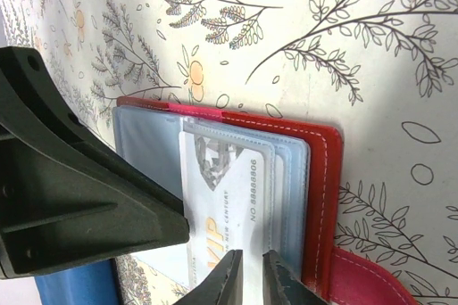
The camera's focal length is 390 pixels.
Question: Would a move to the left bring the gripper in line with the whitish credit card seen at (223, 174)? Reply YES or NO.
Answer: YES

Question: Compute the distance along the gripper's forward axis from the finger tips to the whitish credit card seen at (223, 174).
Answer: 0.030 m

